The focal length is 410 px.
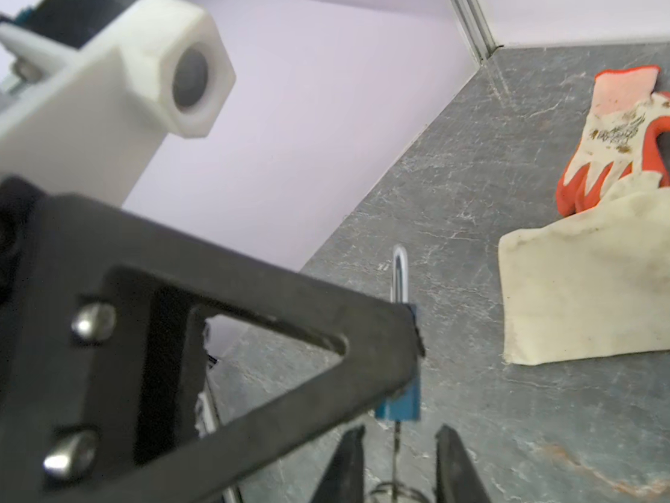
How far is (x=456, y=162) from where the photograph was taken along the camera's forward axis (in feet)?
1.85

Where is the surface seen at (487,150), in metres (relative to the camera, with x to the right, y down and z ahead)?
(0.218, -0.133, 0.536)

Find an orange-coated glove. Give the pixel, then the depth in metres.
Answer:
(621, 135), 0.378 metres

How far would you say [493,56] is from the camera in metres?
0.67

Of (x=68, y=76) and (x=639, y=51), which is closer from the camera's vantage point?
(x=68, y=76)

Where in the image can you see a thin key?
[398,440]

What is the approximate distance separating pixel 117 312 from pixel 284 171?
22.77 inches

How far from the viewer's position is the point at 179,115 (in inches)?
5.29

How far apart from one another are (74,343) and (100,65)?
73mm

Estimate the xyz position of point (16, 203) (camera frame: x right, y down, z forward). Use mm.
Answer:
(-58, -9, 86)

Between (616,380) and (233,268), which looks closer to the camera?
(233,268)

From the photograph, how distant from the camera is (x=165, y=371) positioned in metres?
0.12

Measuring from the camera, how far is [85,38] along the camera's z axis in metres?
0.12

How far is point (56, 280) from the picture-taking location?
0.09 meters

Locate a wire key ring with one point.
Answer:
[398, 497]

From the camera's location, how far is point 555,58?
1.822 ft

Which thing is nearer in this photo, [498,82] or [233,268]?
[233,268]

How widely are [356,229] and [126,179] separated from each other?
1.620ft

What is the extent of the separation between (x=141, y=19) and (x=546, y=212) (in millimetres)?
407

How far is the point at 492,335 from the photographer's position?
37.5cm
